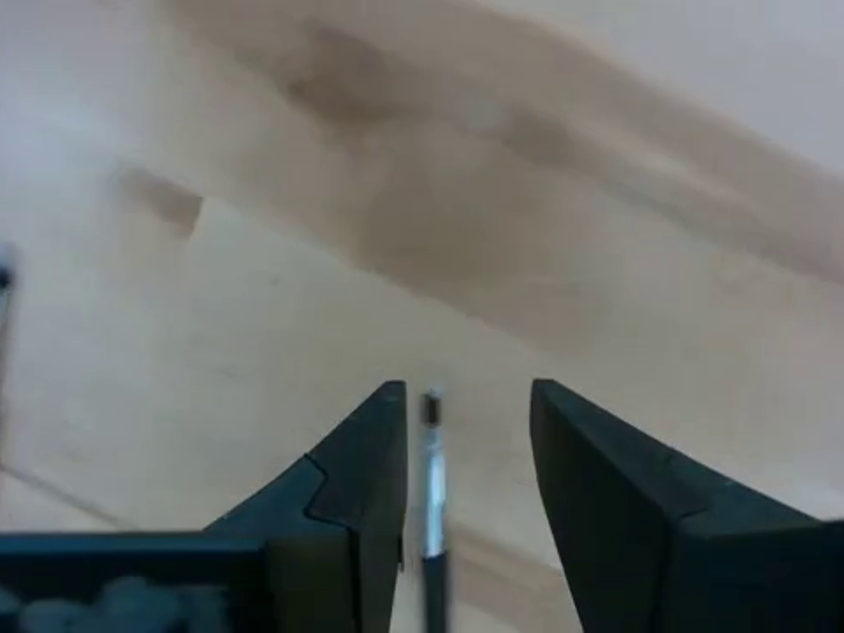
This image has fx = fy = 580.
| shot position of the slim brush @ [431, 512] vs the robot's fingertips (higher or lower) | lower |
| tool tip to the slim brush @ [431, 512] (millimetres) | 39 |
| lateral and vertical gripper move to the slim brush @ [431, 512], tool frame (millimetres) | left by 9, down by 36 |
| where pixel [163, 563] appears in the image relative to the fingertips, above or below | below |
